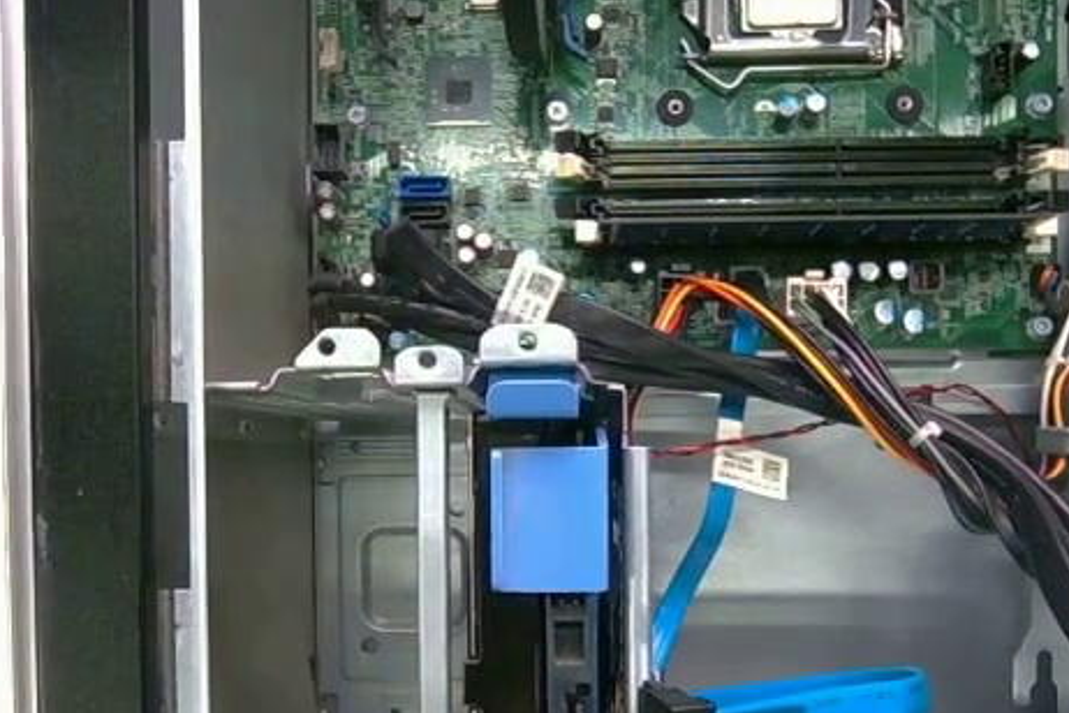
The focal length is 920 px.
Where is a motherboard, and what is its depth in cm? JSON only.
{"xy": [794, 100], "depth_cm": 29.9}
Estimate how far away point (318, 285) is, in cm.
29.6
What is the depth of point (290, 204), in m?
0.277
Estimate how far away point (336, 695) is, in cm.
32.0
